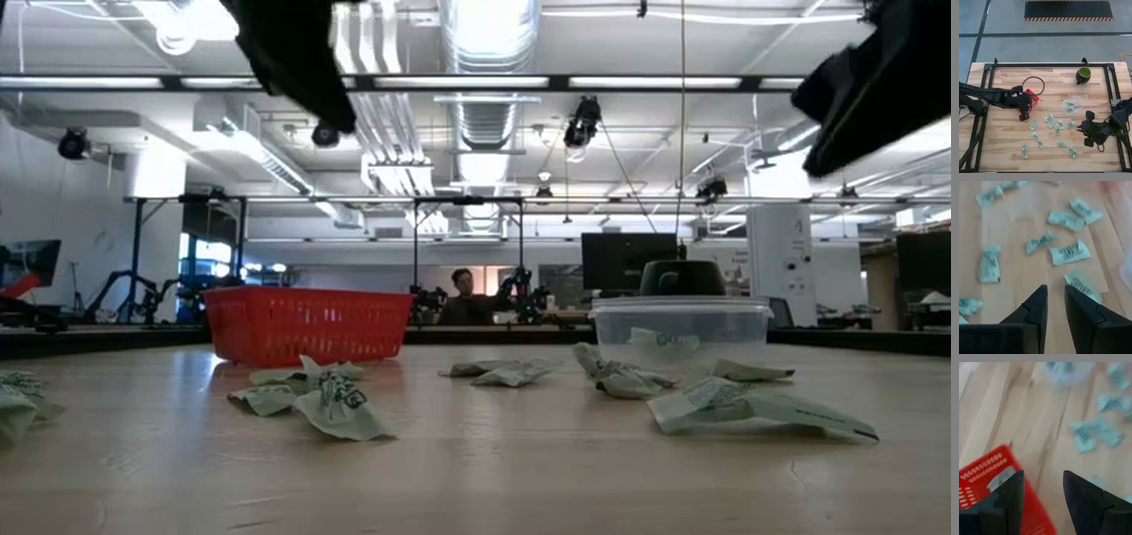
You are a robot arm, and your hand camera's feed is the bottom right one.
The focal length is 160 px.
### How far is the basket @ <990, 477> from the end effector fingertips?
About 7.8 inches

